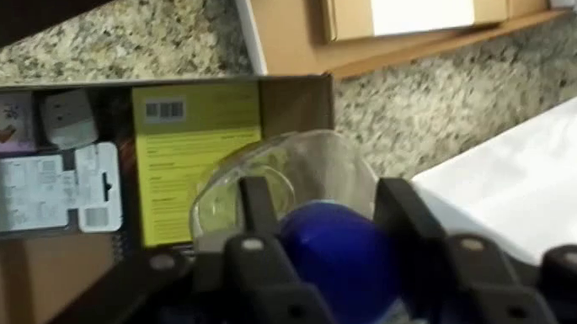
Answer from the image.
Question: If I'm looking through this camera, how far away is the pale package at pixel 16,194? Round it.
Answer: 64 cm.

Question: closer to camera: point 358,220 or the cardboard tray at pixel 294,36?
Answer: Point 358,220.

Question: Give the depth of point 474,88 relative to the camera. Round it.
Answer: 82 cm.

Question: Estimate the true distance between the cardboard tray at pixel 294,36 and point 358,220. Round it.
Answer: 59 cm.

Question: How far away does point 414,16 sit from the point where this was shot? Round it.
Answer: 75 cm.

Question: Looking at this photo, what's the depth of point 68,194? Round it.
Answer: 65 cm.

